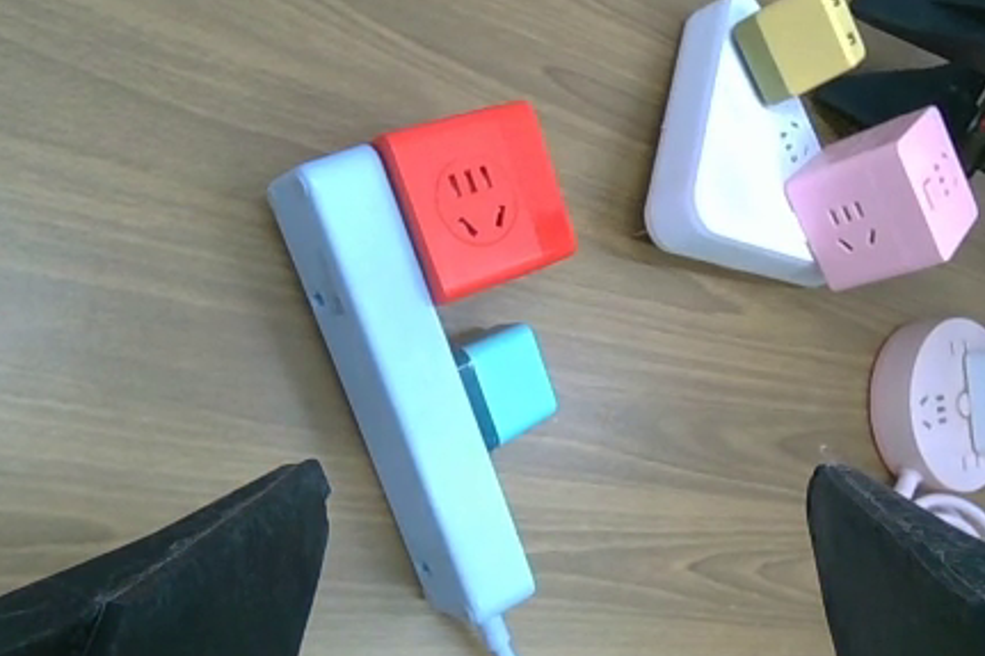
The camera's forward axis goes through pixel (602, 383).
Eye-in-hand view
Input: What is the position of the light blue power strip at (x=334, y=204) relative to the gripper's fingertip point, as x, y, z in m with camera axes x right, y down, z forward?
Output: (-0.080, -0.073, 0.135)
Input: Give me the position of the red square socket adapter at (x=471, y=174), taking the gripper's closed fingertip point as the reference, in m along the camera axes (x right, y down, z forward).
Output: (-0.039, -0.087, 0.154)
